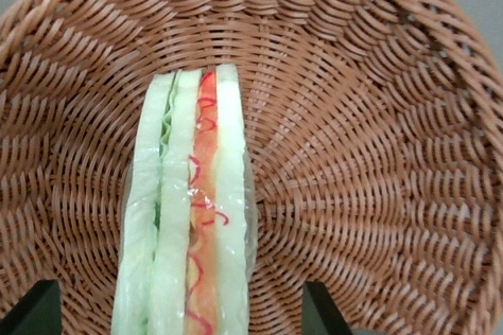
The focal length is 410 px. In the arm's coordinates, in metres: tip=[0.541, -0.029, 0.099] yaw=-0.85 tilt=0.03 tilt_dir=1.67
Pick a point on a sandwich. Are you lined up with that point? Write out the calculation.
Sandwich: at (186, 258)
Where the gripper would land: (184, 287)
Error right in the picture: about 0.002 m
Error up in the picture: about 0.016 m
Picture right, in the arm's axes = (cos(yaw), sin(yaw)) = (cos(-0.85), sin(-0.85)) = (0.660, -0.751)
Picture up, in the arm's axes = (-sin(yaw), cos(yaw)) = (0.751, 0.660)
Move = error right * picture right + error up * picture up = 0.002 * (0.660, -0.751) + 0.016 * (0.751, 0.660) = (0.013, 0.009) m
New position = tip + move = (0.541, -0.029) + (0.013, 0.009) = (0.554, -0.020) m
Distance to move = sqrt(0.013^2 + 0.009^2) = 0.016 m
Lined up (within 0.02 m)? 0.016 < 0.02, so yes
